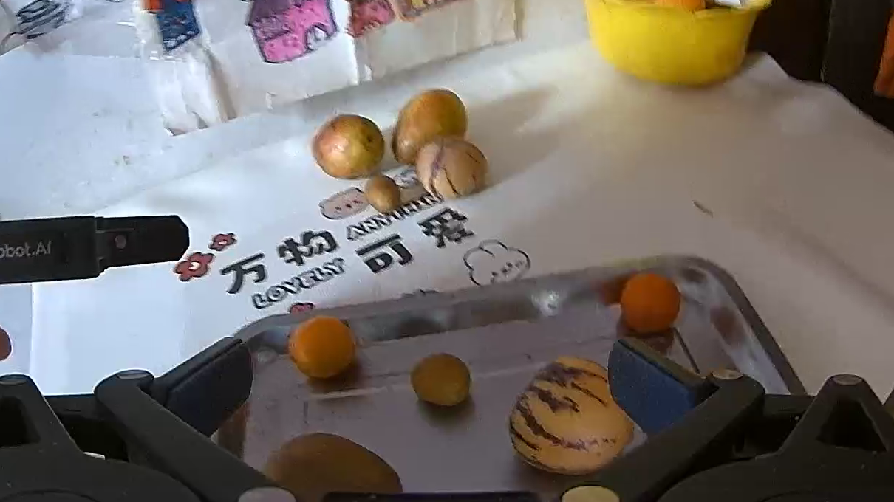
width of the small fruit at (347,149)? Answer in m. about 0.057 m
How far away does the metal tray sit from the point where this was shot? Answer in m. about 0.309 m
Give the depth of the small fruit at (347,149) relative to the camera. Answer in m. about 0.412 m
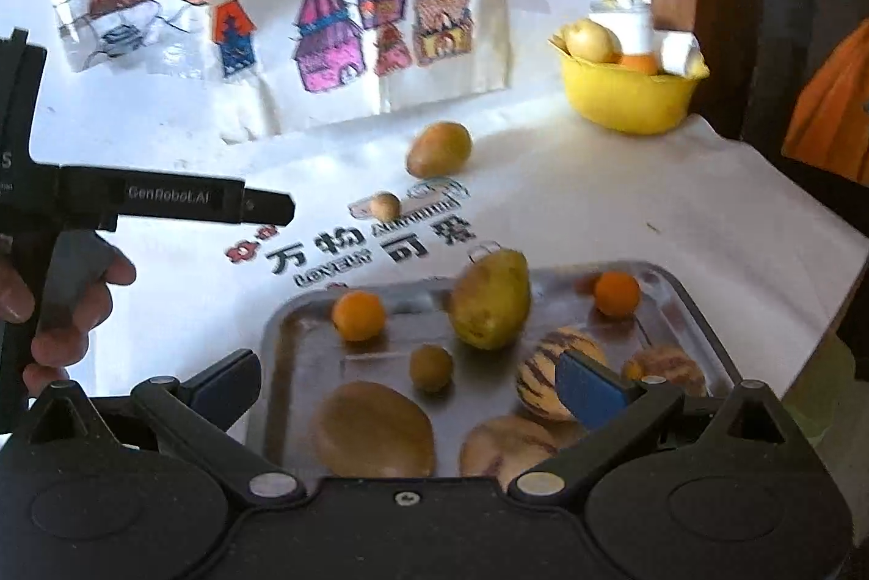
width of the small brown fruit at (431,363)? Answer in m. about 0.026 m
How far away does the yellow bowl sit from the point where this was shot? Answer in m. about 0.473 m
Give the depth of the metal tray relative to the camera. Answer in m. about 0.302 m
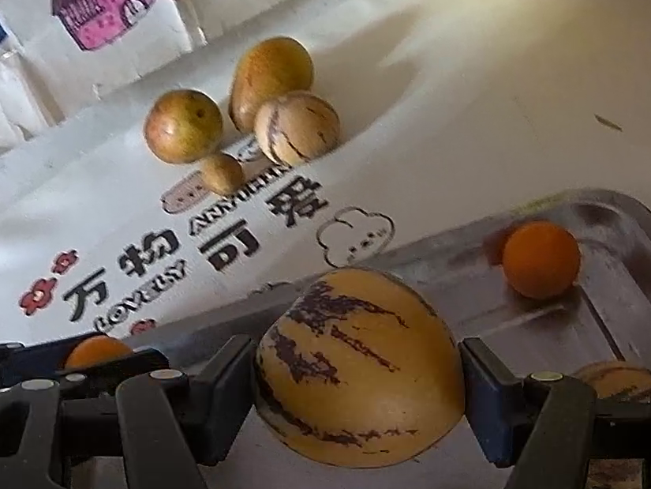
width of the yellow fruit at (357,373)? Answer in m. about 0.043 m
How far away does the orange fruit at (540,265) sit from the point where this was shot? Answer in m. about 0.240 m
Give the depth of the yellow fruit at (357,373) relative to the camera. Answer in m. about 0.115 m
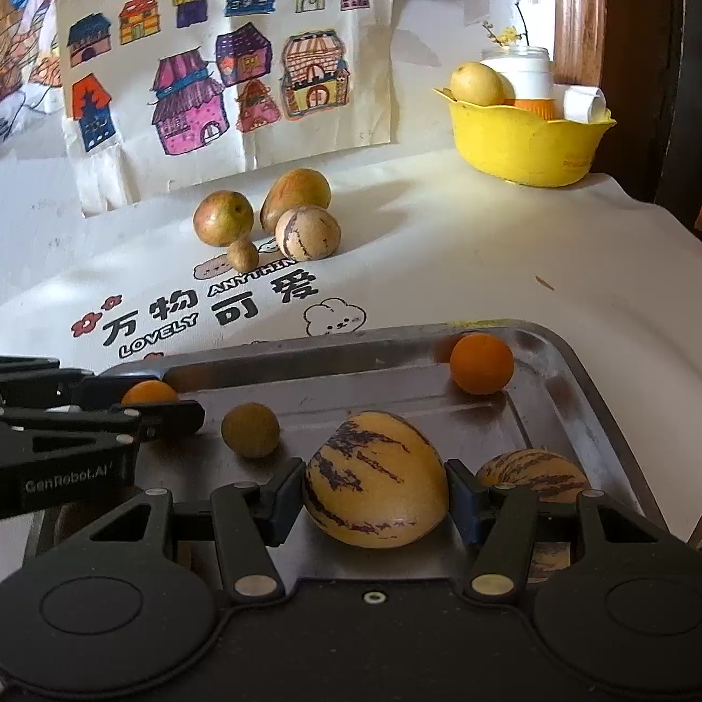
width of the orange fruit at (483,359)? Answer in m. about 0.034 m
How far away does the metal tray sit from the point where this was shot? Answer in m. about 0.226 m
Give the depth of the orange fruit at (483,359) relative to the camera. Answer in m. about 0.201 m
